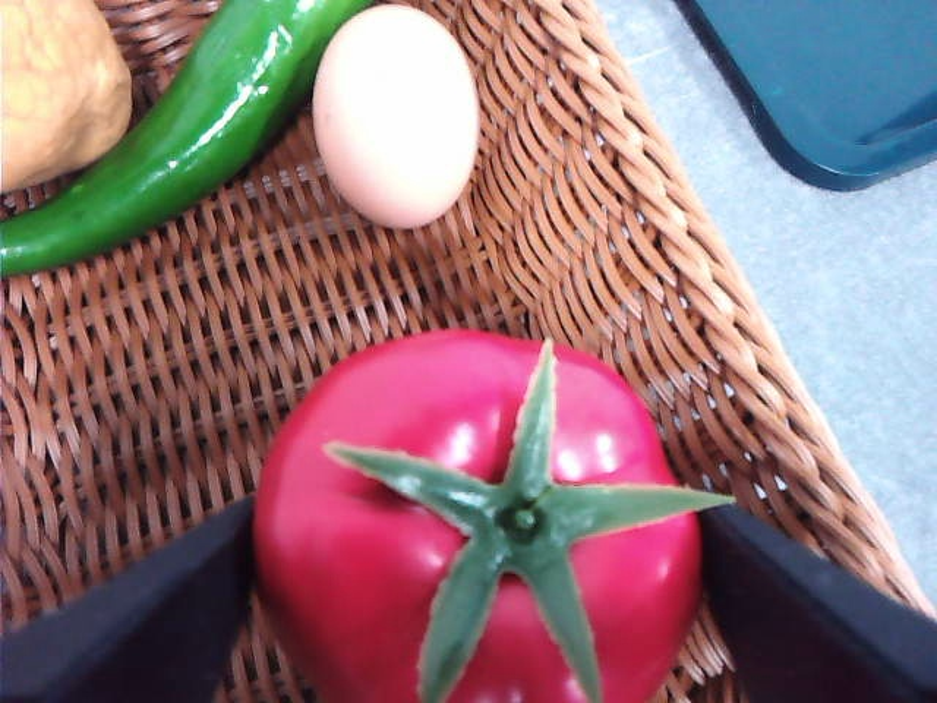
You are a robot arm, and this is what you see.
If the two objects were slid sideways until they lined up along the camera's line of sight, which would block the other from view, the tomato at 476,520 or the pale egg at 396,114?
The tomato.
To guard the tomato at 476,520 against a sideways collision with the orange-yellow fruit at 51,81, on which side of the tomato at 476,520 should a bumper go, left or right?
Left.
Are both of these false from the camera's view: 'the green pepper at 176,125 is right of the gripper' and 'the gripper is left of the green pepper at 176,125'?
Yes.
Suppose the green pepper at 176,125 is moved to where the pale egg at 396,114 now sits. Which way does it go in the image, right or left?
Right.
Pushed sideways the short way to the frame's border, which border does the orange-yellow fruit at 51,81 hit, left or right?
Left.
